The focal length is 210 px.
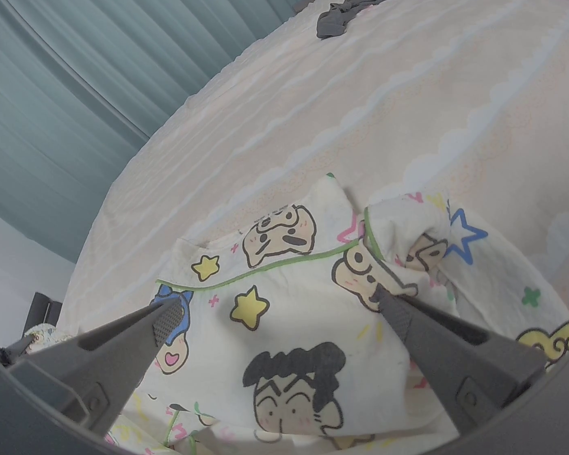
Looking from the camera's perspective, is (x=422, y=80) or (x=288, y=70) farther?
(x=288, y=70)

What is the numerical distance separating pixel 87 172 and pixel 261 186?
178.2 cm

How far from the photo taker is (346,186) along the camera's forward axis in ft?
0.415

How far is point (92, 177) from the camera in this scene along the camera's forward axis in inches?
47.00

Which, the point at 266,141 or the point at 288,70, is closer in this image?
the point at 266,141

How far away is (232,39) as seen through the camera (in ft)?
3.127

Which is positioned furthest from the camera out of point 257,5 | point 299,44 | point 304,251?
point 257,5

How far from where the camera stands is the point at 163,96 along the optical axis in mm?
1045

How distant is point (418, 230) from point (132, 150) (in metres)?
1.664

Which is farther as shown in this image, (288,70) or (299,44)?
(299,44)

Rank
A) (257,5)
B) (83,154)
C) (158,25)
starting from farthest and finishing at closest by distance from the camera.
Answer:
(83,154), (257,5), (158,25)

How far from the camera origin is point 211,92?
1.893 feet

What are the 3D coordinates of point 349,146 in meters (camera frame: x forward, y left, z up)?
(0.140, -0.047, 0.057)

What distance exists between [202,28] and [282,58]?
42.24 inches

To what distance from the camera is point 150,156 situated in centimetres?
64.0

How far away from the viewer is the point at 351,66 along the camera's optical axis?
190 mm

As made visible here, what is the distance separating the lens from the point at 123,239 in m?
0.346

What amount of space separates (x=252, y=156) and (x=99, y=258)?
0.489 metres

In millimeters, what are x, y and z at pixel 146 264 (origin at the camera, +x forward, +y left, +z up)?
(234, 171, -51)

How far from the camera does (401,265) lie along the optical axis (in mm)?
87

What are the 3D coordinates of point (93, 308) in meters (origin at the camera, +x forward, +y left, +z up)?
(0.288, 0.340, -0.162)

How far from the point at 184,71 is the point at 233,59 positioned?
0.323 meters

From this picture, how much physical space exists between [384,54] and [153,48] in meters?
1.395
